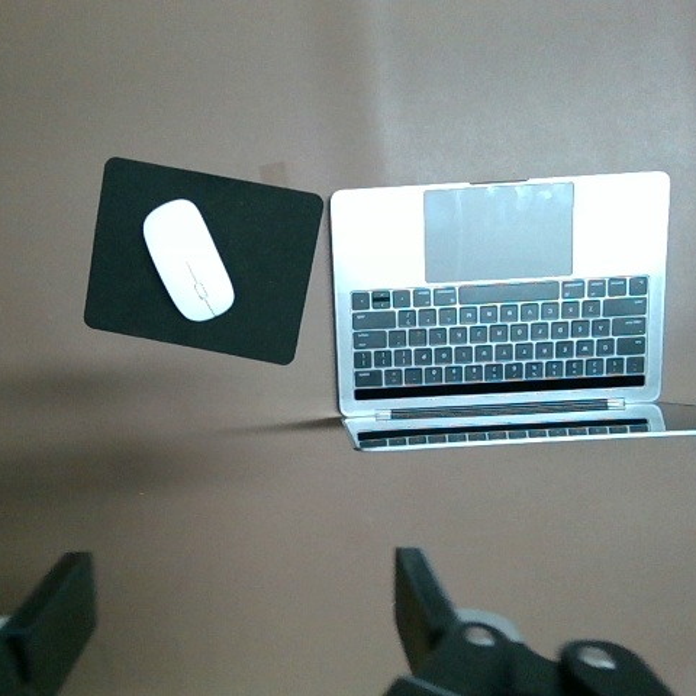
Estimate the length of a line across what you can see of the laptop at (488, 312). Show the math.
Real span ≈ 30.1 cm
Edges: (335, 321), (662, 302)
Apparent span = sqrt((662 - 335)^2 + (321 - 302)^2) = 328 px
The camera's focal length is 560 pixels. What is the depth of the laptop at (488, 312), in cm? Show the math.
Distance = focal length * real span / apparent span = 560 * 30.1 / 328 = 51.4 cm
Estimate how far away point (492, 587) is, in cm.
56.4
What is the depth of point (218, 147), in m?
0.512
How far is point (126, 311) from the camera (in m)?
0.537
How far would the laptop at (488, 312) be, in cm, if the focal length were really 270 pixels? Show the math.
Distance = focal length * real span / apparent span = 270 * 30.1 / 328 = 24.8 cm
